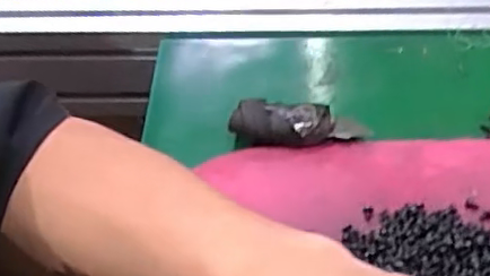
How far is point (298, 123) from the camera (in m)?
0.359
